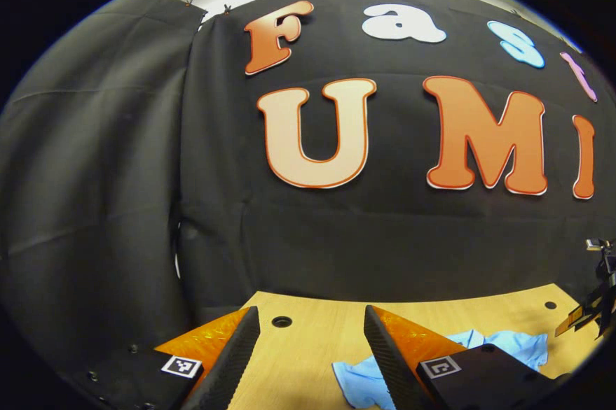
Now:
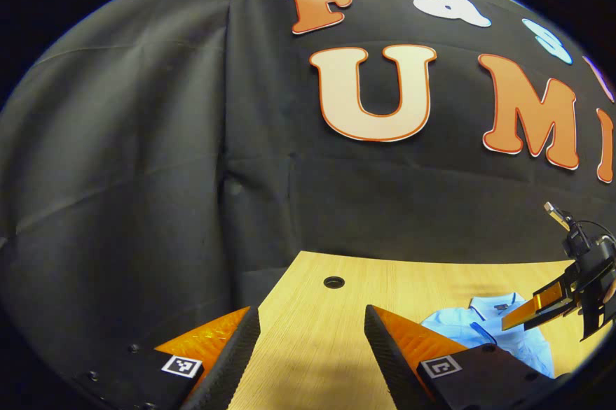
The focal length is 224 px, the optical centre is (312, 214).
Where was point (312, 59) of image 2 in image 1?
[259, 103]
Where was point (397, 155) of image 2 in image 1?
[338, 201]
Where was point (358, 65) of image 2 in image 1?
[299, 107]
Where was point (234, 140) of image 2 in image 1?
[189, 187]
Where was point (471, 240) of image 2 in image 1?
[425, 279]
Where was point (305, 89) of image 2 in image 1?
[255, 134]
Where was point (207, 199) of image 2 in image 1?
[163, 243]
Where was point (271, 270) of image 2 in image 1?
[229, 308]
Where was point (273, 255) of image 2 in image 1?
[229, 295]
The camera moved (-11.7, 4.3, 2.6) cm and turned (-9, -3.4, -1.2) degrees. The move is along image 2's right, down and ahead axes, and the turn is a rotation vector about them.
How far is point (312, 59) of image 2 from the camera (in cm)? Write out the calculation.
In image 1: (259, 103)
Lens distortion: too large to triangulate
Depth by eye ≈ 51.9 cm
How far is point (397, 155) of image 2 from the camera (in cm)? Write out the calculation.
In image 1: (338, 201)
Lens distortion: too large to triangulate
Depth by eye ≈ 54.2 cm
